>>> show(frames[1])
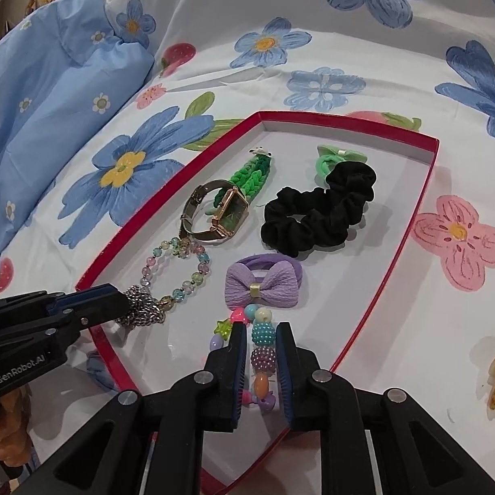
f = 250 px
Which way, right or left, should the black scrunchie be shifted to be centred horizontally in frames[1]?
Left.
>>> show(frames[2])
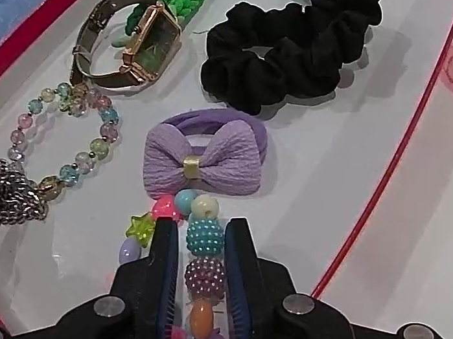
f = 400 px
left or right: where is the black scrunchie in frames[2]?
Right.
